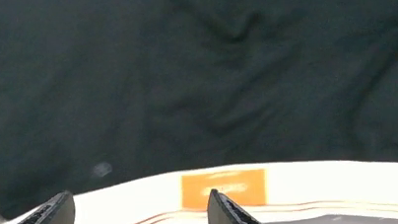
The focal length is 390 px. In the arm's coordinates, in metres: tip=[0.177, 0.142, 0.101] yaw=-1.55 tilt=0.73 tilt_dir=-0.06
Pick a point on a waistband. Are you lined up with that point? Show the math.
Waistband: at (131, 212)
Where the gripper would land, going straight down: (132, 165)
Gap right in the image ~ -0.001 m
Gap up in the image ~ -0.027 m
Image right, in the arm's axes = (cos(yaw), sin(yaw)) = (cos(-1.55), sin(-1.55)) = (0.021, -1.000)
Image up, in the arm's axes = (-sin(yaw), cos(yaw)) = (1.000, 0.021)
Move = gap right * image right + gap up * image up = -0.001 * (0.021, -1.000) + (-0.027) * (1.000, 0.021) = (-0.027, 0.000) m
Target = tip + move = (0.177, 0.142) + (-0.027, 0.000) = (0.150, 0.142) m
Distance to move = sqrt((-0.027)**2 + 0.000**2) = 0.027 m
Lined up (within 0.02 m)? 0.027 >= 0.02, so no
